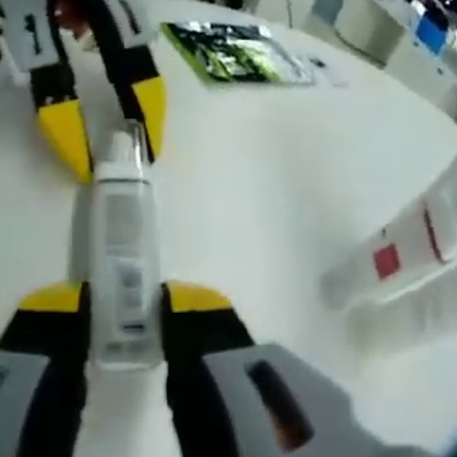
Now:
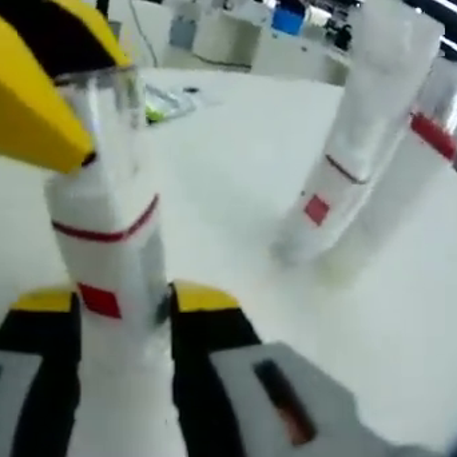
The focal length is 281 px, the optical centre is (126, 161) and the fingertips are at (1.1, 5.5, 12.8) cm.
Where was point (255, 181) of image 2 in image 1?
[345, 191]
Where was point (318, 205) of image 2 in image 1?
[391, 258]
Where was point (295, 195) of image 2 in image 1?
[375, 230]
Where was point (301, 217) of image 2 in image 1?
[367, 260]
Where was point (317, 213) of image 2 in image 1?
[385, 265]
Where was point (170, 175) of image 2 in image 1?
[262, 147]
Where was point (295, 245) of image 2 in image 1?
[348, 287]
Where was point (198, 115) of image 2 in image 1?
[316, 93]
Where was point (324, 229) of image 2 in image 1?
[382, 285]
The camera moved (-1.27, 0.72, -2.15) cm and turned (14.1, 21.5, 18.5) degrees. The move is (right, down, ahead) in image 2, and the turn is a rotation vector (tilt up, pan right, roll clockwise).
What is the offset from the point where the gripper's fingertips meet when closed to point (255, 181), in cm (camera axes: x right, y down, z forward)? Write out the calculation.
In image 1: (345, 191)
Lens distortion: too large to triangulate
Depth by eye ~ 24.6 cm
Right of the camera ~ 12.3 cm
Down from the camera ~ 1.9 cm
From the fingertips = (right, down, depth) - fingertips = (12.3, 1.9, 24.6) - (1.1, 5.5, 12.8) = (11.2, -3.6, 11.8) cm
Between the fingers? no
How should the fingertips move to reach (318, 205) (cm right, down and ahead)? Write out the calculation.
In image 1: (391, 258)
Lens distortion: too large to triangulate
Depth by eye ~ 13.7 cm
Right of the camera ~ 11.4 cm
Down from the camera ~ 2.6 cm
From the fingertips = (right, down, depth) - fingertips = (11.4, 2.6, 13.7) - (1.1, 5.5, 12.8) = (10.3, -2.9, 0.9) cm
Between the fingers? no
